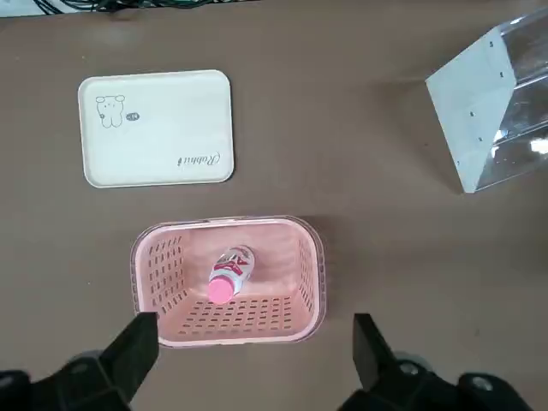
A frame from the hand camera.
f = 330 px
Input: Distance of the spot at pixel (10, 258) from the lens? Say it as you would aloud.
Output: sixty-nine centimetres
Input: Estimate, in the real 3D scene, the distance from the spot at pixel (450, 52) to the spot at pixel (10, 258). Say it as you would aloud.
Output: ninety-nine centimetres
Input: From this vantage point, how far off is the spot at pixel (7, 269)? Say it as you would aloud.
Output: seventy centimetres
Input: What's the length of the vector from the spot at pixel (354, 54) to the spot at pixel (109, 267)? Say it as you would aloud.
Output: sixty-six centimetres
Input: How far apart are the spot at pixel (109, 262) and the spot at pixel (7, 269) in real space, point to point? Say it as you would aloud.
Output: twenty-two centimetres
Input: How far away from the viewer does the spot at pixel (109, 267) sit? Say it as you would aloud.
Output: sixty-nine centimetres
